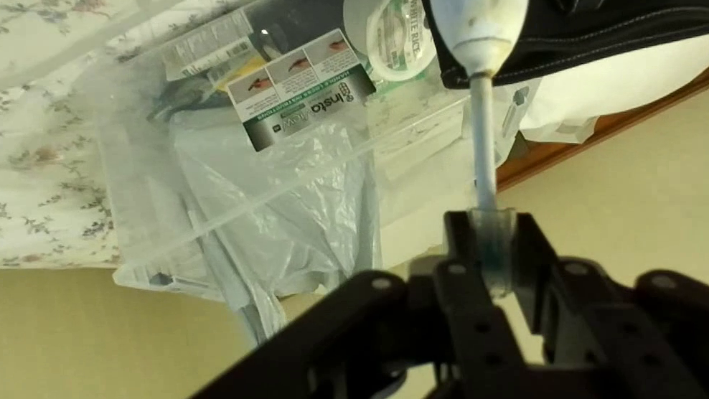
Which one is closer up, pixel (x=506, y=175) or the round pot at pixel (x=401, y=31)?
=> the round pot at pixel (x=401, y=31)
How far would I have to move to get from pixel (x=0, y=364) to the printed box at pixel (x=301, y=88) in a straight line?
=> 1.06 m
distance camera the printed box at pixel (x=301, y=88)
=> 0.61 m
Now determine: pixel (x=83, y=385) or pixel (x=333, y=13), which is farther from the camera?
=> pixel (x=83, y=385)
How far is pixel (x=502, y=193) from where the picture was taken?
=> 1.66 m
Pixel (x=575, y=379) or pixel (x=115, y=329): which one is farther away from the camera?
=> pixel (x=115, y=329)
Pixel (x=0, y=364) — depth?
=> 1.23 m
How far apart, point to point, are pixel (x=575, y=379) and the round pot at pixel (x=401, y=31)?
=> 0.65 m
